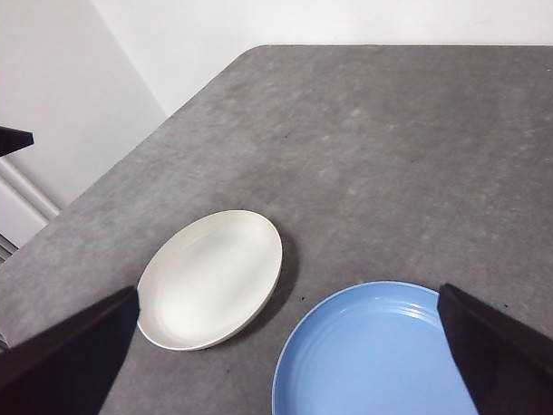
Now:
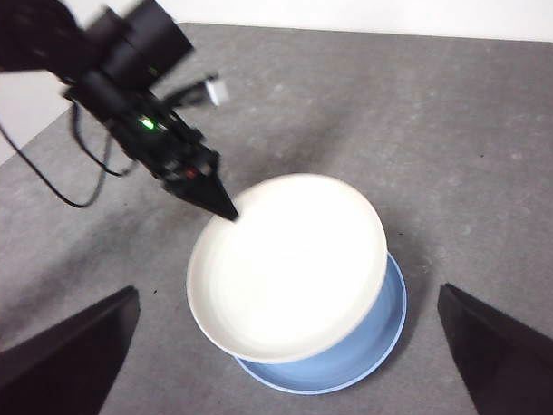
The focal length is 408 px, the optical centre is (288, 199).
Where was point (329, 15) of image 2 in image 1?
[417, 28]
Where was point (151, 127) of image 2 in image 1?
moved
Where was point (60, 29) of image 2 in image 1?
moved
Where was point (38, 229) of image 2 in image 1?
[105, 263]
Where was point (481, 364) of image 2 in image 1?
on the gripper
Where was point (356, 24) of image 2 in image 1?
[450, 36]
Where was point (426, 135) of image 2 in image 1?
[540, 172]
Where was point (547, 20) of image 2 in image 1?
out of view
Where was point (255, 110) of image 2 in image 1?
[328, 139]
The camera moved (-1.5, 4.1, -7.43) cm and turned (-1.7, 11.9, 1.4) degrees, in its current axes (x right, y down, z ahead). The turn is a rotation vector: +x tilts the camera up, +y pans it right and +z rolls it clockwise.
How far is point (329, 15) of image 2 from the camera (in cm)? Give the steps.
Same point in image 1: (417, 28)
Lens distortion: small
Corrected for the turn = (417, 28) rotated by (1.7, -11.9, -1.4) degrees = (325, 19)
Shift in x = 325 - 329 = -4 px, too small to triangulate
Depth: about 83.6 cm
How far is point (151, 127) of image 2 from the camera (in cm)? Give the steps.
Same point in image 1: it moved, so can't triangulate
Depth: about 35.1 cm
